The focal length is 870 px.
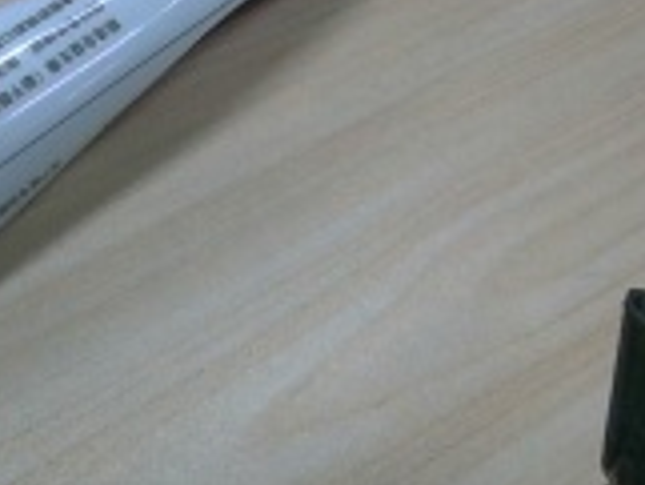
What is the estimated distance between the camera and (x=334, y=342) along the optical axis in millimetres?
146

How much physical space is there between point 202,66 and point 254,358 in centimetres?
6.8

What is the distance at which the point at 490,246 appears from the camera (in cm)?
16.4

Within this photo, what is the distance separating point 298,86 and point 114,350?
7.1 centimetres

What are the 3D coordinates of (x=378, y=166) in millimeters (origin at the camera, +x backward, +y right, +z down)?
(-171, 10, -15)

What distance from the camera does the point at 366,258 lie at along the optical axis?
157mm

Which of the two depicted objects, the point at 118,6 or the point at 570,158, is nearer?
the point at 118,6

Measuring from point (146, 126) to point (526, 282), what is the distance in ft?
0.251

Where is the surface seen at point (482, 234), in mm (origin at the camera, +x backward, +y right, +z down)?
(-165, 29, -1)

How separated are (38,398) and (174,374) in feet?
0.071

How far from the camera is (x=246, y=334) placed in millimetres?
144

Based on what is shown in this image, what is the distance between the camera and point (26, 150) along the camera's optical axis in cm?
13.4

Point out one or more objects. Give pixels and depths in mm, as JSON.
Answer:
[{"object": "tube", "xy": [34, 78], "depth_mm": 134}]

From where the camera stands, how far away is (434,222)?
0.165 metres

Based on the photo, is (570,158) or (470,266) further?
(570,158)

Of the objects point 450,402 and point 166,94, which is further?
point 166,94

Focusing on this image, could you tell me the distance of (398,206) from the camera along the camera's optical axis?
6.52 inches

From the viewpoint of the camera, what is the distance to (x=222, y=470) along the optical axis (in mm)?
129
